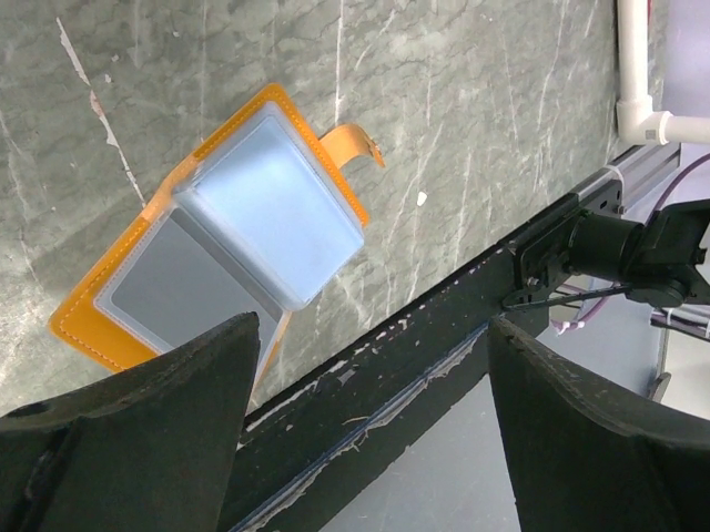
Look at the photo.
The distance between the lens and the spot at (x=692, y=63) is 569 mm.
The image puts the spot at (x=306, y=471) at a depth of 334 mm.
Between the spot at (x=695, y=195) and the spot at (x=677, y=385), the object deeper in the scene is the spot at (x=677, y=385).
